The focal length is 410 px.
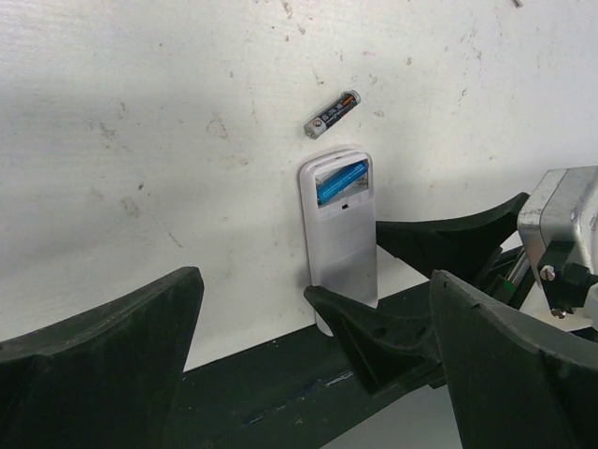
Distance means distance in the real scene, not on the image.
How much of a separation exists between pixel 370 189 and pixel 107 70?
0.561 ft

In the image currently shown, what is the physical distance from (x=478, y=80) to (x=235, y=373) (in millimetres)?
309

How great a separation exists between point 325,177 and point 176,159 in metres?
0.09

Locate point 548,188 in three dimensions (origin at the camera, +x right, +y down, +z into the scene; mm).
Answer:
(102, -15, 158)

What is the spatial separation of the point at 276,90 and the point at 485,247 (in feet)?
0.51

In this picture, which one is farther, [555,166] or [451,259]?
[555,166]

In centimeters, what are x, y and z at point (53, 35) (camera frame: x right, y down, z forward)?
(-9.7, -7.5, 16.7)

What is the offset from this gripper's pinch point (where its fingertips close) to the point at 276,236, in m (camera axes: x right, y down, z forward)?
(-0.020, -0.011, 0.112)

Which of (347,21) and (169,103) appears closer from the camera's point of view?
(169,103)

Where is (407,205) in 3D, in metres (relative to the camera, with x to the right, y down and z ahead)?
(0.092, -0.016, 0.334)

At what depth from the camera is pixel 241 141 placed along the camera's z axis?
228 millimetres

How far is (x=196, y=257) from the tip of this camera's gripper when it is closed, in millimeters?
105

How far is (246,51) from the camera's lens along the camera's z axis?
0.704 ft

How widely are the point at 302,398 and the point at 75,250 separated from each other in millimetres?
208

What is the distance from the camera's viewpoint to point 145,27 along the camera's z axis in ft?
0.61

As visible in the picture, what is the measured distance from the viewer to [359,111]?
272 mm

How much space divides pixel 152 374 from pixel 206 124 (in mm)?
138

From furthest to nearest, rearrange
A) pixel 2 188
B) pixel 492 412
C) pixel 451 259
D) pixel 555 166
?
pixel 555 166, pixel 451 259, pixel 2 188, pixel 492 412

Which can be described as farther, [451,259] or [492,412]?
[451,259]

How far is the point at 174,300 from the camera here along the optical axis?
12.6 centimetres

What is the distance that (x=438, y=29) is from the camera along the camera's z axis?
11.58 inches

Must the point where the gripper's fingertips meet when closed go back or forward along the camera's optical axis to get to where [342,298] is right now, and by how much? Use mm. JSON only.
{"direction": "forward", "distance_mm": 100}

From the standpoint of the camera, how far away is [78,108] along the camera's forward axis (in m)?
0.18

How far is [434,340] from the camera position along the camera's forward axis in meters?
0.18

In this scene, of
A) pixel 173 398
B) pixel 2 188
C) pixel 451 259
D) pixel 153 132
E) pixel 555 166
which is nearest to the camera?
pixel 173 398

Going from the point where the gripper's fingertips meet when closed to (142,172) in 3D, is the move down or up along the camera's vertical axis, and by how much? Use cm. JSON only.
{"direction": "up", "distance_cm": 4.4}

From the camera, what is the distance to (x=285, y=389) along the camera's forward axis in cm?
30.9
